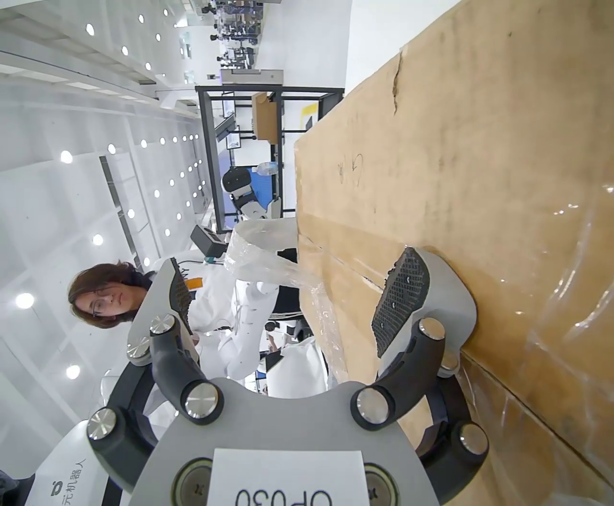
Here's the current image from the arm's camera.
From where the picture was taken, the surface at (x=249, y=293) is about 21 inches away.
